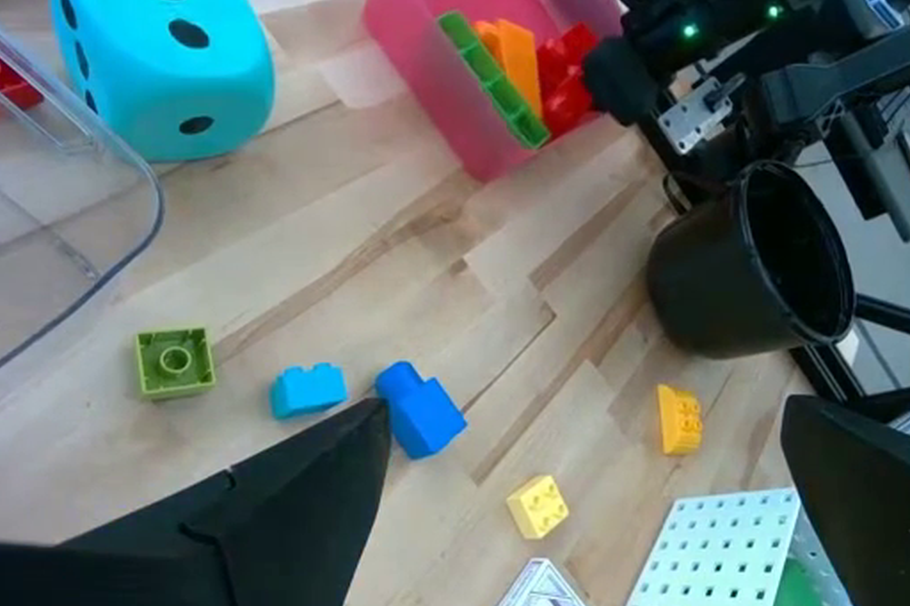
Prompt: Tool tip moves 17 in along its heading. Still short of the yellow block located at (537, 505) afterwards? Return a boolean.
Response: False

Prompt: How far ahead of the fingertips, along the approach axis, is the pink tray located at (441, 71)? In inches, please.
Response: Around 15 in forward.

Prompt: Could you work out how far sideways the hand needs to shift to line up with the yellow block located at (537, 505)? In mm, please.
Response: Probably 13 mm to the left.

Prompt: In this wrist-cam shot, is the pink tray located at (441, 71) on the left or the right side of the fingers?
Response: Left, that's it.

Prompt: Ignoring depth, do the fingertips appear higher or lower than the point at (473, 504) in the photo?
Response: In the photo, the fingertips appear higher than the point at (473, 504).

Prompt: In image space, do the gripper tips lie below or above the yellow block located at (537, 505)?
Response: The gripper tips appear above the yellow block located at (537, 505) in the photo.

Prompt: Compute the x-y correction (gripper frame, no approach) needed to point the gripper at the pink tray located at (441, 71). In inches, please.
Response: You'd move 3 in to the left and 3 in up.

